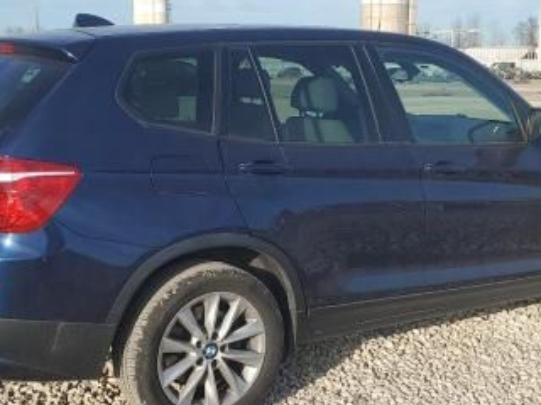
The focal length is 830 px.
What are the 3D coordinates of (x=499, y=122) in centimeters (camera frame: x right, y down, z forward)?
(129, -45, 468)

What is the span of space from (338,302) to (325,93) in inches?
40.6

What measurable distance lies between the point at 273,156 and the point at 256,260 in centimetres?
49

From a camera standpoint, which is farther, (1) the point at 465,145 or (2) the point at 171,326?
(1) the point at 465,145

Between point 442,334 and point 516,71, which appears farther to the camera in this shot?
point 516,71

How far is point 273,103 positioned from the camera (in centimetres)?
389

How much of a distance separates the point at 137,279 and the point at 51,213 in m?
0.44

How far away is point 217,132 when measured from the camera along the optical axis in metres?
3.68

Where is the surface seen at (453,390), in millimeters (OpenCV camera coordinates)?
(934, 959, 4173)

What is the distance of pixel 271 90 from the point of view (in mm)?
3917

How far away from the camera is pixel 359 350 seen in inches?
187

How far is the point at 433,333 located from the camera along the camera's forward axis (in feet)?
16.4

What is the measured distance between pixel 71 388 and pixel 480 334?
2.42 metres

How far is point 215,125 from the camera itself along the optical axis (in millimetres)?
3691

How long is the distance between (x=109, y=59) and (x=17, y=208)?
2.49 feet

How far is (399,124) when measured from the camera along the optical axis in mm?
4246

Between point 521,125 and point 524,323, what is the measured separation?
4.29ft

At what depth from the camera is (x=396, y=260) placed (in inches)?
164

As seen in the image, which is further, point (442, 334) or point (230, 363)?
point (442, 334)

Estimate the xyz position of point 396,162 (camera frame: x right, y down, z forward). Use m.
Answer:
(0.63, -0.20, 4.13)

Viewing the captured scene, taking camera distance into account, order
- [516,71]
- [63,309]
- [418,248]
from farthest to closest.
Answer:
[516,71] > [418,248] > [63,309]

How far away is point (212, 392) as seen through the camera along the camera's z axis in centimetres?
369

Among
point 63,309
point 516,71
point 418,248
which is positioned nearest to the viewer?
point 63,309
